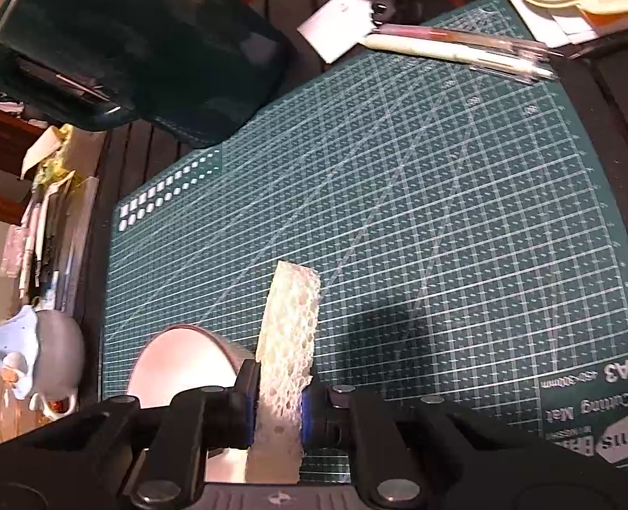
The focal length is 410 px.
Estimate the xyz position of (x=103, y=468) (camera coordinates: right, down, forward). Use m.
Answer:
(-0.036, 0.037, 0.056)

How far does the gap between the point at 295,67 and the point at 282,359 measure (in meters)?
0.281

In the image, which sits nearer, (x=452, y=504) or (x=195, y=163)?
(x=452, y=504)

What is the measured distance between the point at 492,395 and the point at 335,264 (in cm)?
11.8

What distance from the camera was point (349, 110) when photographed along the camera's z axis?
0.269m

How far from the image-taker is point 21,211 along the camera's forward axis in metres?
1.610

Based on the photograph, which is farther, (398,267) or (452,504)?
(398,267)

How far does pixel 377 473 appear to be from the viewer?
6.0 centimetres

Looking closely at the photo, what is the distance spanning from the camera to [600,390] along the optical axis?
140 millimetres

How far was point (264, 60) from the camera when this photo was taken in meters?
0.313

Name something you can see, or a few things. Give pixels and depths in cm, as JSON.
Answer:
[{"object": "light blue lid", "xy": [28, 349], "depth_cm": 33.8}, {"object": "sponge", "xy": [288, 333], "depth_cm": 11.9}]

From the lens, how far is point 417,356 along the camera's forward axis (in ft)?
0.649

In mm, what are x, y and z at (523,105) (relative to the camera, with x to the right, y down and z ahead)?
(118, -85, 195)

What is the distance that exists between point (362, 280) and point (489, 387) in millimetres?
93

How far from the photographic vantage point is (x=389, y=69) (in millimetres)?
257

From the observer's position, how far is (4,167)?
2.325 meters

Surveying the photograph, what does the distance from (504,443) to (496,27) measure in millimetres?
251

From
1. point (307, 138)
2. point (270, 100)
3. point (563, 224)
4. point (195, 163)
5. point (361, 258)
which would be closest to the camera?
point (563, 224)
